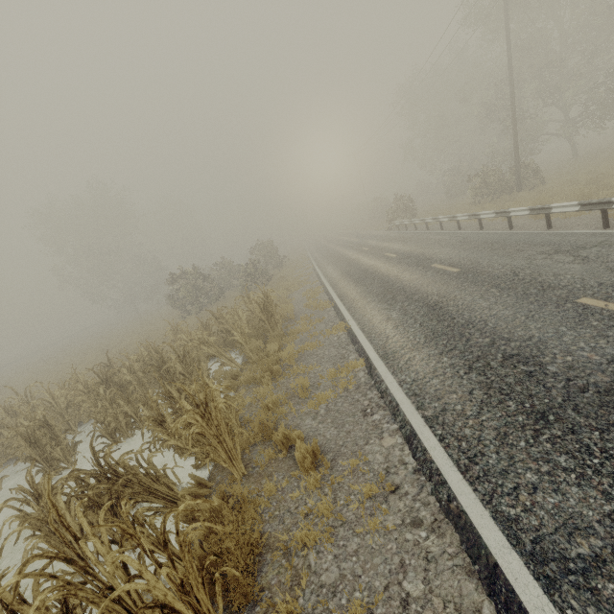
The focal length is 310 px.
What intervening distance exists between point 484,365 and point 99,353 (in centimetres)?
2412

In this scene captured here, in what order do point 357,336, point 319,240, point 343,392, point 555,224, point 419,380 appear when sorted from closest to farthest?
point 419,380 < point 343,392 < point 357,336 < point 555,224 < point 319,240

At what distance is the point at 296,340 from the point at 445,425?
6.19 metres

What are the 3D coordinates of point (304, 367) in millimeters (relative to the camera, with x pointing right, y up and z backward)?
(-58, -1484, -7477)

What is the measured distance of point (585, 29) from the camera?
21641mm

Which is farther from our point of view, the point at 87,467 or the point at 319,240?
the point at 319,240

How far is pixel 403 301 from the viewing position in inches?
344

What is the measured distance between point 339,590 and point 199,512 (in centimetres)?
210

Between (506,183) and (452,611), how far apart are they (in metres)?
23.4

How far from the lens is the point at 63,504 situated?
459 cm

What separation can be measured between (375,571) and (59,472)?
8.51 metres

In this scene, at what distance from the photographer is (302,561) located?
3225 millimetres

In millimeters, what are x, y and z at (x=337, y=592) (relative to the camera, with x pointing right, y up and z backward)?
(280, -2647, -2848)

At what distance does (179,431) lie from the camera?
540cm

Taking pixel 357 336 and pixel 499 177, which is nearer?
pixel 357 336

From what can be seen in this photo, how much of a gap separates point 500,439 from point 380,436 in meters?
1.55

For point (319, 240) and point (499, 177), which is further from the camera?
point (319, 240)

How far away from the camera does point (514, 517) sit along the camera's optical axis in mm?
2723

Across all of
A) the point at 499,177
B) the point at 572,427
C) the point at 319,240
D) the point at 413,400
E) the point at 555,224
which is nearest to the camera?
the point at 572,427

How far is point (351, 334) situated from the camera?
326 inches

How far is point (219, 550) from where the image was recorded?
3328 millimetres

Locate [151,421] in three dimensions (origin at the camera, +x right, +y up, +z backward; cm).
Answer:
(-290, -213, -571)

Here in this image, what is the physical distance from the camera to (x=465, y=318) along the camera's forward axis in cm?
639
